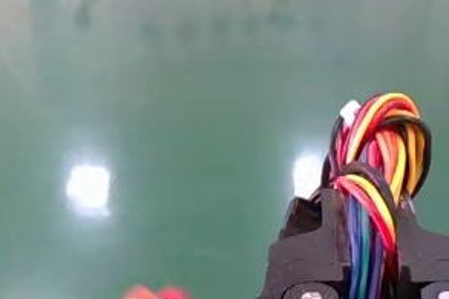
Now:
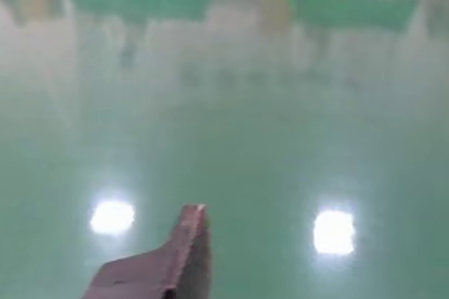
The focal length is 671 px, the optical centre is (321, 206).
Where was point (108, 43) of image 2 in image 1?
[62, 3]
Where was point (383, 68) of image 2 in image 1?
[348, 4]
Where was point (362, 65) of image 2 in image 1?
[325, 3]
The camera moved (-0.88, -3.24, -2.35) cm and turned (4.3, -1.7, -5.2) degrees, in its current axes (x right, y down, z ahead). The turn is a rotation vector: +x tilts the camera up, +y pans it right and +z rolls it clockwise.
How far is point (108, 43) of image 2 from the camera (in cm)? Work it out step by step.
Same point in image 1: (62, 3)
Lens distortion: small
Without the rotation = (62, 3) rotated by (-4.3, 1.7, 5.2) degrees = (106, 38)
Parallax in y = 38 − 43 = -5 px, too small to triangulate
Depth by eye ≈ 351.1 cm
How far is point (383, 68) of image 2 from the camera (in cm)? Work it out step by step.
Same point in image 1: (348, 4)
Lens distortion: small
Without the rotation = (348, 4) rotated by (-4.3, 1.7, 5.2) degrees = (383, 61)
Parallax in y = 61 − 68 = -7 px, too small to triangulate
Depth by eye ≈ 376.1 cm
